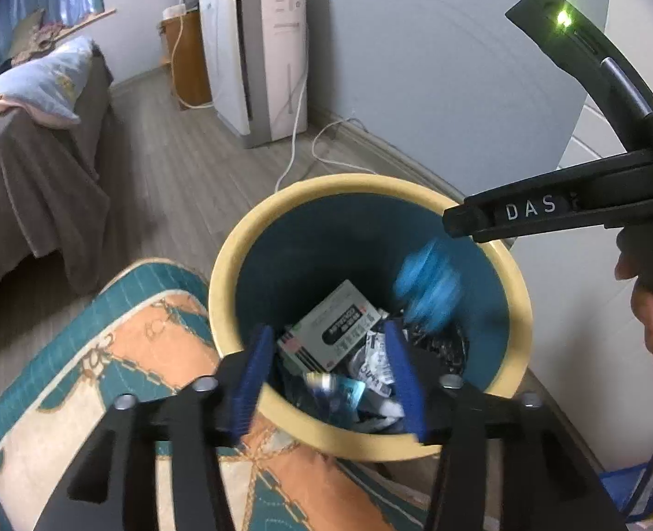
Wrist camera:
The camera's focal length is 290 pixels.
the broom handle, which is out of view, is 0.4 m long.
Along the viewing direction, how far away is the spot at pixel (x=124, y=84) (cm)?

About 186 centimeters

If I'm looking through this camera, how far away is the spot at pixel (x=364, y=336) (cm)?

About 36 centimeters

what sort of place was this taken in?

it looks like a bedroom or living space with a grey wood-look floor and pale walls.

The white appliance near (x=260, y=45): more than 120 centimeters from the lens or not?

No

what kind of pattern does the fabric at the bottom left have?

it has a chain-like print over patches of teal, orange and cream.

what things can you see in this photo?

there's a bin with trash in it, a blurry blue object, a black gripper, patterned fabric, a bed with a pillow, a white appliance, a wooden cabinet and some white cables.

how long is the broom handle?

0.4 m

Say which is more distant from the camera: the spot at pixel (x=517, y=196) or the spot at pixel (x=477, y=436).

The spot at pixel (x=517, y=196)

